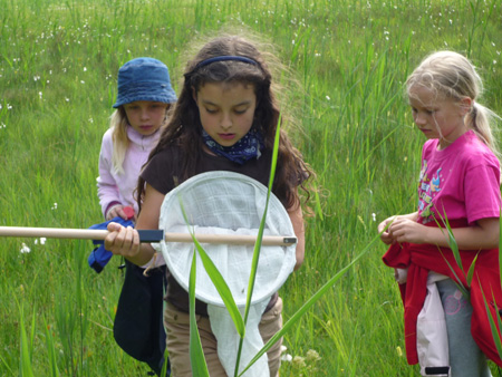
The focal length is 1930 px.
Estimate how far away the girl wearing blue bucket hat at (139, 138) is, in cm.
417.9
